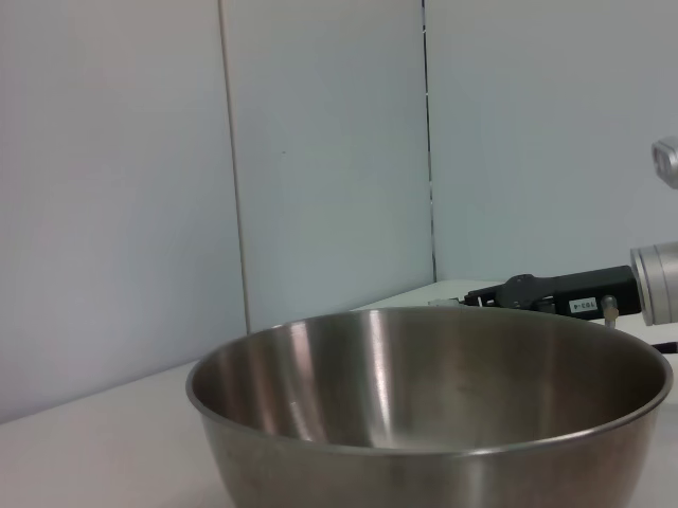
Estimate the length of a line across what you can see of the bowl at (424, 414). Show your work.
Real size ~ 18.7 cm
Opposite edges: (195, 406), (658, 406)
Size in the image = 658 - 195 = 463 px
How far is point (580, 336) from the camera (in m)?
0.360
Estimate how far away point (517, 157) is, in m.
0.874
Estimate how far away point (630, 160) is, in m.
0.787
